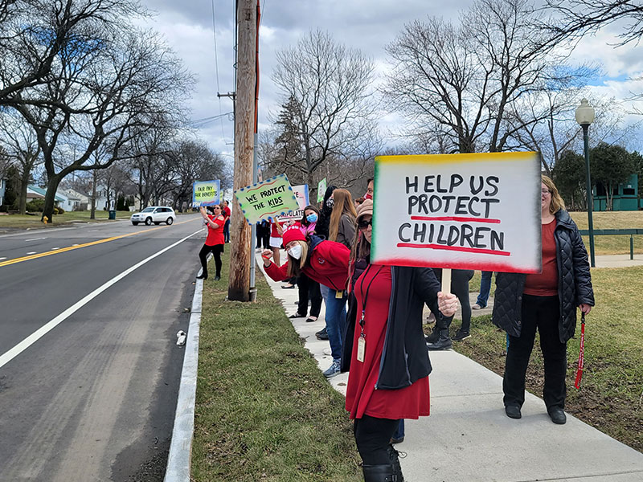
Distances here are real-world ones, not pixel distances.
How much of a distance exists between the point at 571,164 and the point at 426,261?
44995 millimetres

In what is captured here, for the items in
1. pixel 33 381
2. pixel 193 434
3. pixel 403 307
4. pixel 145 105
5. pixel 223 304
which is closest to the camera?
pixel 403 307

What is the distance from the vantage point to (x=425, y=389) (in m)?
2.94

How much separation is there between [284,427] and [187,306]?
19.3ft

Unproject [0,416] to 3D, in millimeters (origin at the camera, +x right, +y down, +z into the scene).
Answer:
(-2728, 1492, 4426)

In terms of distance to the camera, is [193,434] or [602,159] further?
[602,159]

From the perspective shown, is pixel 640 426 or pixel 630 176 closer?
pixel 640 426

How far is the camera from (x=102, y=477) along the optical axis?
3518 millimetres

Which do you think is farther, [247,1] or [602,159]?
[602,159]

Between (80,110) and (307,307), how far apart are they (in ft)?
104

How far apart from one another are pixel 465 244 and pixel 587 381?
3.35 metres

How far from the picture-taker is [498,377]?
536 centimetres

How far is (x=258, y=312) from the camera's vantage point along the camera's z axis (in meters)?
8.44

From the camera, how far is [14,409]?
459 cm

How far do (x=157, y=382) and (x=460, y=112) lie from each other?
30.2 metres

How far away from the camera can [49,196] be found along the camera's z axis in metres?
41.2

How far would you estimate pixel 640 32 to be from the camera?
4.91m

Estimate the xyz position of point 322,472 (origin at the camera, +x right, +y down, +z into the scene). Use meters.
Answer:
(0.01, 1.50, 3.37)

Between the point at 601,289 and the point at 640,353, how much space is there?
13.0 ft

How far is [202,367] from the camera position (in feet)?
18.2

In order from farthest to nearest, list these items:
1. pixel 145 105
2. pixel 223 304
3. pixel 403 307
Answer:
pixel 145 105, pixel 223 304, pixel 403 307

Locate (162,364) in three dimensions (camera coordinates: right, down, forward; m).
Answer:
(-1.84, 1.43, 6.02)

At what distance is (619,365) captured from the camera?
18.0 feet
